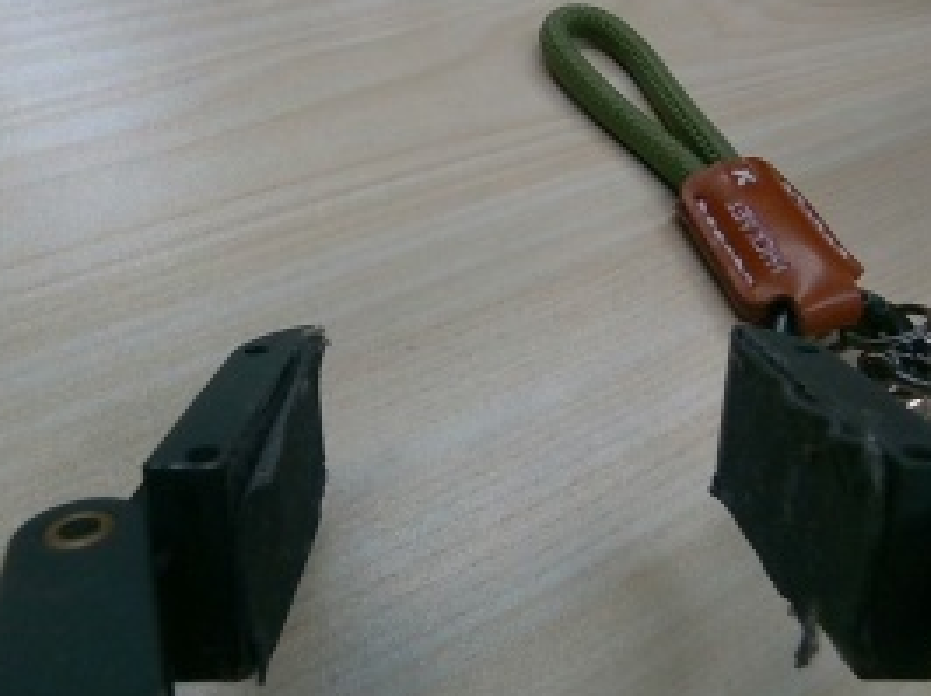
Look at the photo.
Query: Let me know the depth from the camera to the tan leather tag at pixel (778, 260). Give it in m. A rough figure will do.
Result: The depth is 0.14 meters.
